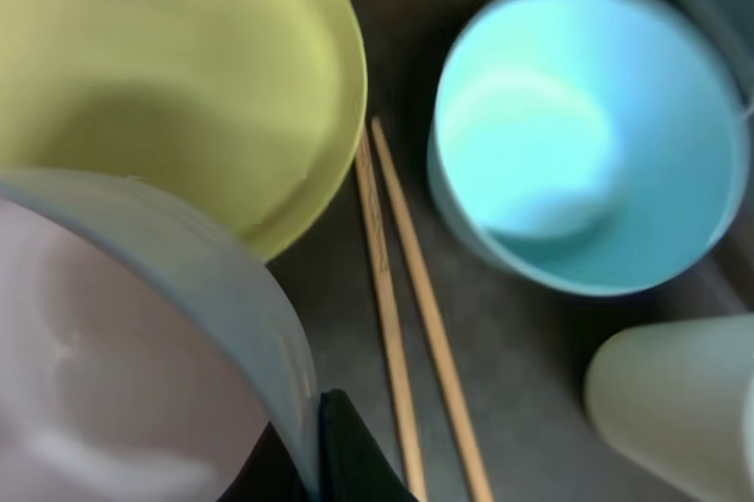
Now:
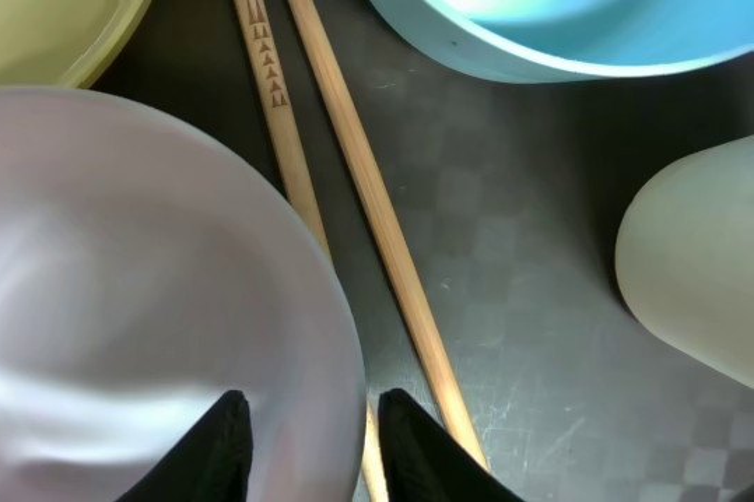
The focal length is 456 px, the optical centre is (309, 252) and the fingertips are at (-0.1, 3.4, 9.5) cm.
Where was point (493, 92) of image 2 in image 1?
[508, 279]
